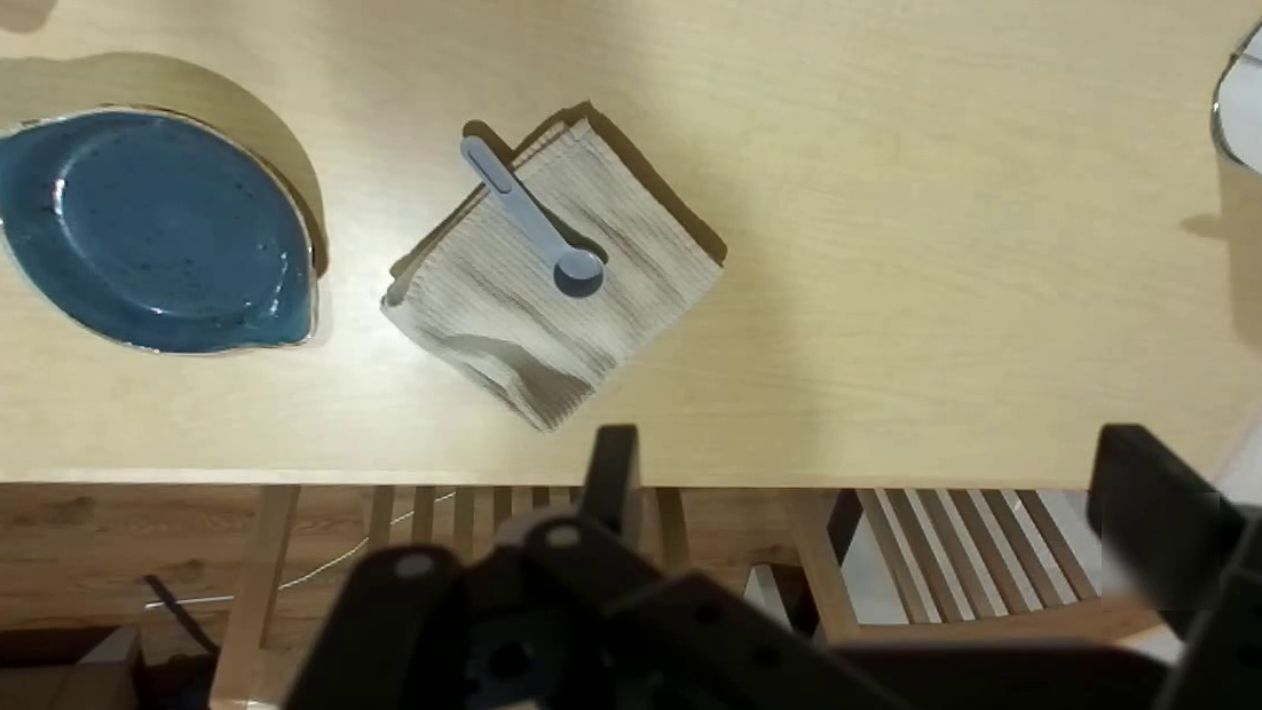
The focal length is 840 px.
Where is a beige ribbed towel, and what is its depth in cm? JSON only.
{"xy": [538, 344], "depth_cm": 69.3}
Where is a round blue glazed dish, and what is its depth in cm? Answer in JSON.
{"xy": [151, 221], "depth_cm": 57.8}
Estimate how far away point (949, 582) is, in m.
1.066
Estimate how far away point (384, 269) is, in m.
0.645
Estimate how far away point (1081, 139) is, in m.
0.704
